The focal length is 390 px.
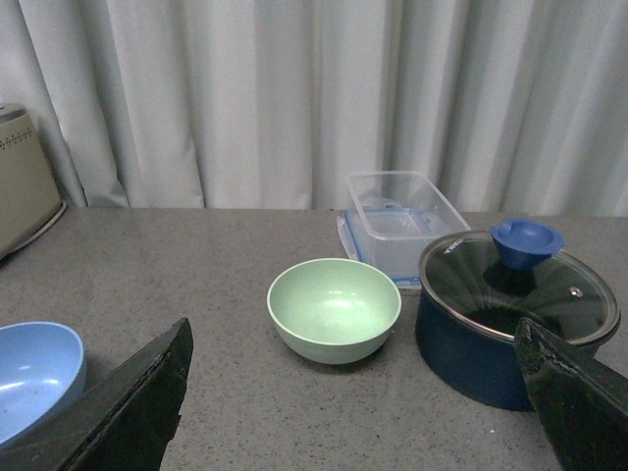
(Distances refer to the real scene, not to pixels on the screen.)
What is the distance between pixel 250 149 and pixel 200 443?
46.1cm

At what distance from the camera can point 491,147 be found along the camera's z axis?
0.651m

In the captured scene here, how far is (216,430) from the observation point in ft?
1.104

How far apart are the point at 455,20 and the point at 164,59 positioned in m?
0.422

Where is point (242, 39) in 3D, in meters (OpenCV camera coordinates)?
(-0.103, -0.289, 0.558)

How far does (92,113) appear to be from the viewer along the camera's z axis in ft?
2.002

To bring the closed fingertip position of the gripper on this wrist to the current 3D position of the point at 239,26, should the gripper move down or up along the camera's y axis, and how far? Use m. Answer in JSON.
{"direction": "up", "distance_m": 0.325}

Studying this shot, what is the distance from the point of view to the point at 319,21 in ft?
1.865

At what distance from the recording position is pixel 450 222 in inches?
21.92

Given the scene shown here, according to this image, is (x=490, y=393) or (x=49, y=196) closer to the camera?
(x=490, y=393)

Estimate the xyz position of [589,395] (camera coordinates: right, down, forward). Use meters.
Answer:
(0.054, 0.030, 0.076)

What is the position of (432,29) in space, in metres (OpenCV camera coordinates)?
(0.171, -0.305, 0.562)

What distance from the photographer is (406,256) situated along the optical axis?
0.489m

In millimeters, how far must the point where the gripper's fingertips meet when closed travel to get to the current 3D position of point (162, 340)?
44

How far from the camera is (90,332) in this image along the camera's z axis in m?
0.442

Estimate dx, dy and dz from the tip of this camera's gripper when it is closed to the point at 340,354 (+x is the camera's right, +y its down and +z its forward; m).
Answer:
(0.015, 0.082, 0.256)

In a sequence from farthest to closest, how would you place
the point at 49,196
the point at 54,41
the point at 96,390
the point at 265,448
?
the point at 49,196, the point at 54,41, the point at 265,448, the point at 96,390

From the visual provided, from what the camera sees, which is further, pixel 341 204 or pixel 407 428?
pixel 341 204

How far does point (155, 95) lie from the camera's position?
591 millimetres

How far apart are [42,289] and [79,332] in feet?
0.389

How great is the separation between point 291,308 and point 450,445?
0.201m

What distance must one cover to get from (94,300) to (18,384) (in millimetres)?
134

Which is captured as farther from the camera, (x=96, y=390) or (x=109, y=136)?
(x=109, y=136)

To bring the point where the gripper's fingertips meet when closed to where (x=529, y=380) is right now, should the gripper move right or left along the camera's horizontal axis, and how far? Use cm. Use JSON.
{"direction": "right", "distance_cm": 4.4}

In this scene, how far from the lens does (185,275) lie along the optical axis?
53.6 cm

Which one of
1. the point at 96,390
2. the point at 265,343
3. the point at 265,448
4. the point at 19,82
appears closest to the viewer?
the point at 96,390

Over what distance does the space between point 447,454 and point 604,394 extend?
0.955 ft
